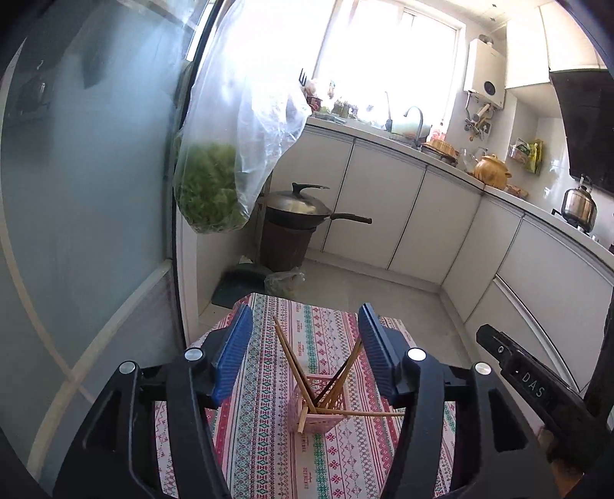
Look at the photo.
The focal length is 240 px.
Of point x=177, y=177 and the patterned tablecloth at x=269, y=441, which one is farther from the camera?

The patterned tablecloth at x=269, y=441.

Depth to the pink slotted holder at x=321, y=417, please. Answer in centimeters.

27.0 centimetres.

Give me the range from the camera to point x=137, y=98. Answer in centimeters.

17.2 centimetres.

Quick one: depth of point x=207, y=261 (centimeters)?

77.8 centimetres.

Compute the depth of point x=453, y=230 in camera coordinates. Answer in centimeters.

118.2 centimetres.

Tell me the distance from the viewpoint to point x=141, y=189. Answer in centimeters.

24.4 centimetres.

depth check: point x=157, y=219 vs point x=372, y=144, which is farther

Point x=372, y=144.

